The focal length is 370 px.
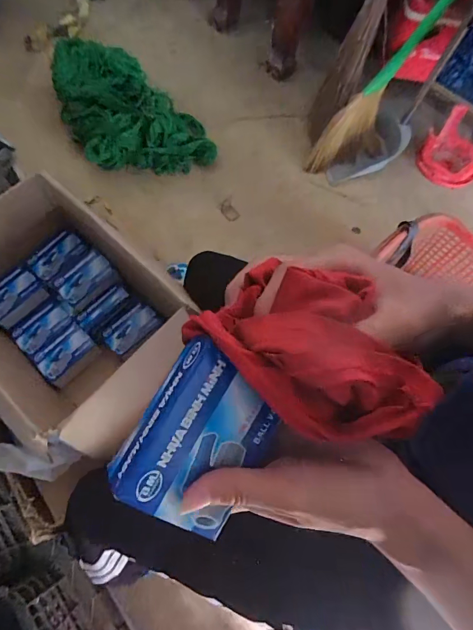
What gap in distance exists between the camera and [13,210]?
588 millimetres

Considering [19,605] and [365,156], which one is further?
[365,156]

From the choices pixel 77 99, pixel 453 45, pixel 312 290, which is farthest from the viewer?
pixel 77 99

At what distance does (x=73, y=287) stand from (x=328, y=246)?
84.8 cm

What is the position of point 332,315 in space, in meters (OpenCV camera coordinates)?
(0.047, 0.000, 0.191)

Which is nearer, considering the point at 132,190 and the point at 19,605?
the point at 19,605

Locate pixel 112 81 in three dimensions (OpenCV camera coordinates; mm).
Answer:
(-421, -784, 1255)

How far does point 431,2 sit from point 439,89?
393 mm

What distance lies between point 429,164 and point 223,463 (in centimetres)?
145.4

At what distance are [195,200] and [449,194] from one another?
2.826 ft

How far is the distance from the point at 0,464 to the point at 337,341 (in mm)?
621

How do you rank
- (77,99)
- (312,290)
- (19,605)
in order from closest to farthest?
(312,290) < (19,605) < (77,99)

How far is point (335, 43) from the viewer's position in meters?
1.452

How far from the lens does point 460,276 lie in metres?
1.049

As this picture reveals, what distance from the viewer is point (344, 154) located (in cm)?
135.4

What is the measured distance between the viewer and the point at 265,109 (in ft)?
4.652

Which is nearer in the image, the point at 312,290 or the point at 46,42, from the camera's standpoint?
the point at 312,290

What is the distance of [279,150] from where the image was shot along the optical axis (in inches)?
54.25

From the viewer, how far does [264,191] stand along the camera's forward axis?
1.284 m

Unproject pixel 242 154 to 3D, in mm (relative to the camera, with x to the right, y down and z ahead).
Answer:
(14, -568, 1347)

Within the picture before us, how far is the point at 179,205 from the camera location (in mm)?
1212

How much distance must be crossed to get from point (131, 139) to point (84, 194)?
0.222 metres

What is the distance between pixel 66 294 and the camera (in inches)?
24.46
